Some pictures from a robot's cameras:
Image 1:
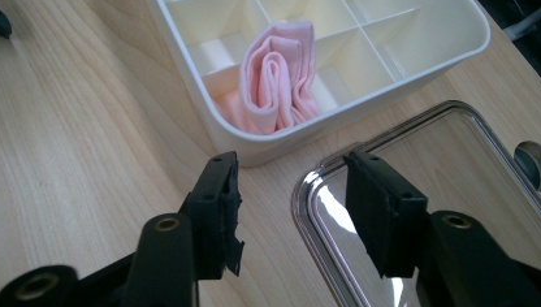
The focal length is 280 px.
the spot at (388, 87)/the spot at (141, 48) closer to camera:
the spot at (388, 87)
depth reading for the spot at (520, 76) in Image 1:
29.3 cm
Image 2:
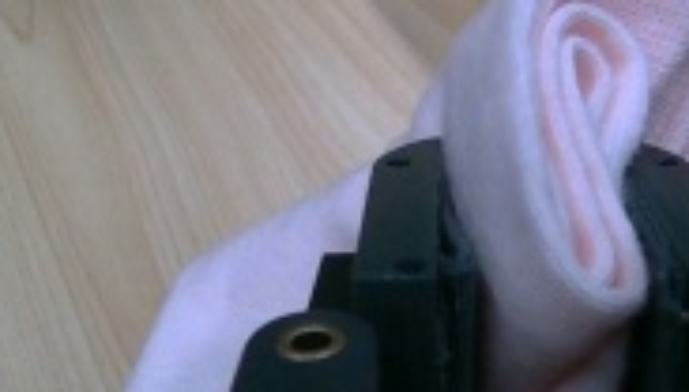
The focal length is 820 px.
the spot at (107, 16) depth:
26.8 cm
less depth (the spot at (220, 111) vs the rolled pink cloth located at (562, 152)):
the rolled pink cloth located at (562, 152)
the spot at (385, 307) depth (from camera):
7.2 cm
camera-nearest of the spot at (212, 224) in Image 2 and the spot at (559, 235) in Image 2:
the spot at (559, 235) in Image 2
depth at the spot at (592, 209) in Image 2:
8.0 cm
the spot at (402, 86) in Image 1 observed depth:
17.1 cm
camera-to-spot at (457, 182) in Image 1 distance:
23.9 cm
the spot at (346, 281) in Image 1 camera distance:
19.5 cm
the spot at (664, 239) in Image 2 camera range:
7.5 cm
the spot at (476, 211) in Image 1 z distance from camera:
23.5 cm
